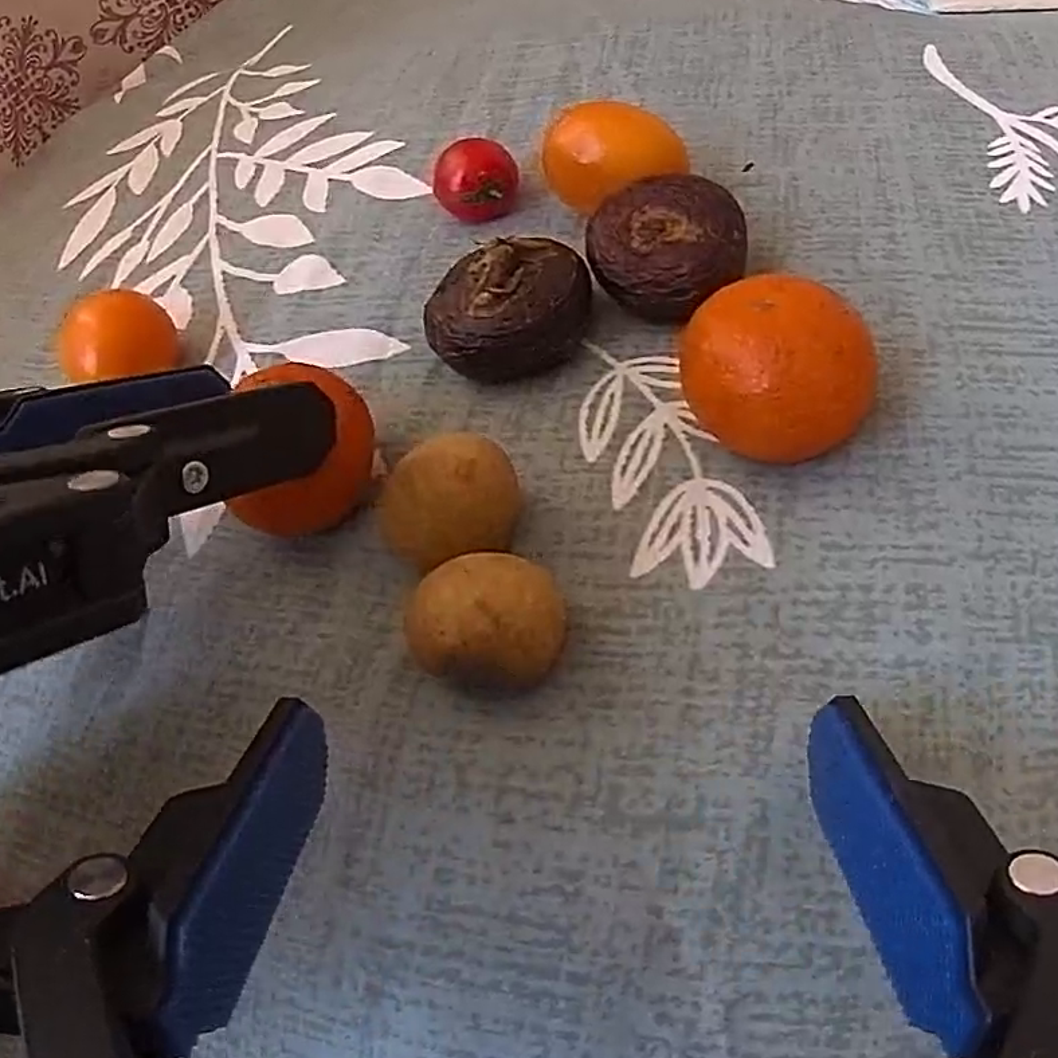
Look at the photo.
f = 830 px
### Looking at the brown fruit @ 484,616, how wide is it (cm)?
It measures about 2.8 cm.

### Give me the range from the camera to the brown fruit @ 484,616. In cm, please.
About 13.6 cm from the camera.

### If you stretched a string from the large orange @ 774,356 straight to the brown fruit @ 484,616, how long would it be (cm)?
Close to 7.1 cm.

